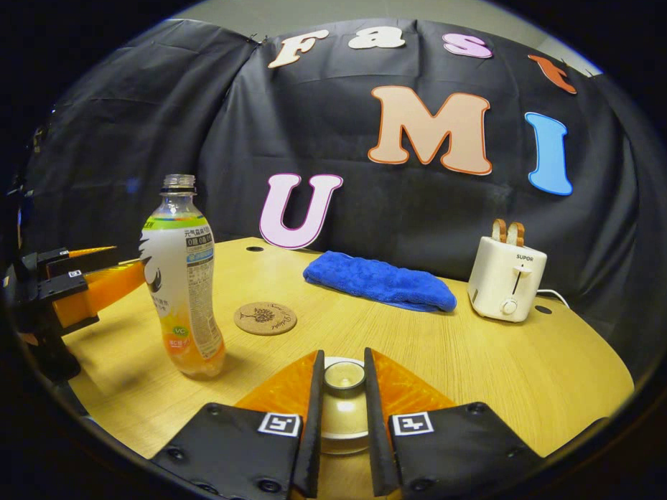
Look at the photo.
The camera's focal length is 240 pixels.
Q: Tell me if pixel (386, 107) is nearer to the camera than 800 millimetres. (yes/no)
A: Yes.
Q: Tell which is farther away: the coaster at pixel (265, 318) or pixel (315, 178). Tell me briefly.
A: I'd go with pixel (315, 178).
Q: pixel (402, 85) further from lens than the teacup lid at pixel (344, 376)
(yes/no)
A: Yes.
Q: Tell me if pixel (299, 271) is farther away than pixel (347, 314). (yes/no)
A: Yes.
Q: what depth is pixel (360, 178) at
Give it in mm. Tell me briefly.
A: That's 678 millimetres.
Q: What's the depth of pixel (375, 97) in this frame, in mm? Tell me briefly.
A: Approximately 587 millimetres.
